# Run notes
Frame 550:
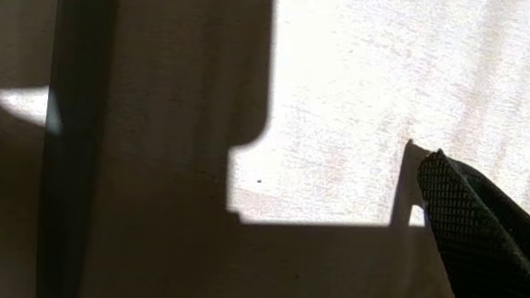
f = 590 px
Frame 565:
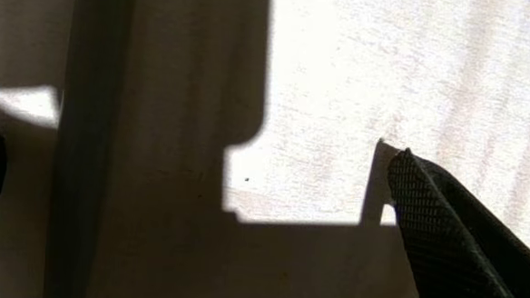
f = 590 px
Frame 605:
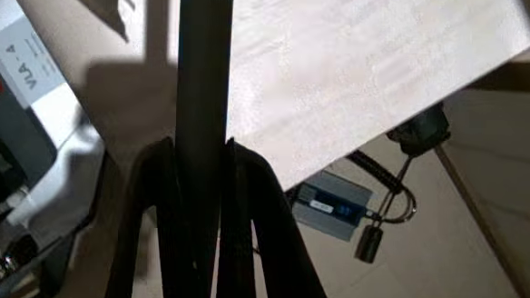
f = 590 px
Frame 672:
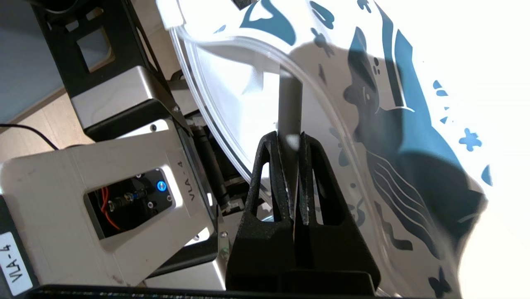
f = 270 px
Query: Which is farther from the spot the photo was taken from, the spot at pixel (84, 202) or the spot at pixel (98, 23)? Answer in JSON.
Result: {"value": "spot at pixel (98, 23)"}
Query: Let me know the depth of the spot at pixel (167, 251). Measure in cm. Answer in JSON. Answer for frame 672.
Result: {"value_cm": 30.6}
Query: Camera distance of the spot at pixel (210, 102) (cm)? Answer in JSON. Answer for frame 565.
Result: {"value_cm": 11.8}
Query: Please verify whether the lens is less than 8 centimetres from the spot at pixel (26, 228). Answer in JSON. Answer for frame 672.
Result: {"value": false}
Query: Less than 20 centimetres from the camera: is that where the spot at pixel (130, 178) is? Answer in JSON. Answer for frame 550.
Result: {"value": true}
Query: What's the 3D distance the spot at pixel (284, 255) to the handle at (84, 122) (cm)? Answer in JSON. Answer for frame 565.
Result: {"value_cm": 5.1}
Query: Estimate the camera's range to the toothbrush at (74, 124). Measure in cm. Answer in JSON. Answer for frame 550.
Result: {"value_cm": 11.3}
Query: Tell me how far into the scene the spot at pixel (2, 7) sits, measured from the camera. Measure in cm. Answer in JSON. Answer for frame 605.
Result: {"value_cm": 71.1}
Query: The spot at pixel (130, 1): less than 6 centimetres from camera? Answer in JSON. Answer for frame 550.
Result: {"value": false}
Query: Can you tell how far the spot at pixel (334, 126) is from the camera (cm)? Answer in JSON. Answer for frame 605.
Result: {"value_cm": 30.0}
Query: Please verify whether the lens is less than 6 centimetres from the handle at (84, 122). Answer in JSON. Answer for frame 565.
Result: {"value": false}
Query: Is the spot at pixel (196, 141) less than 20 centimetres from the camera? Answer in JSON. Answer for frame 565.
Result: {"value": true}
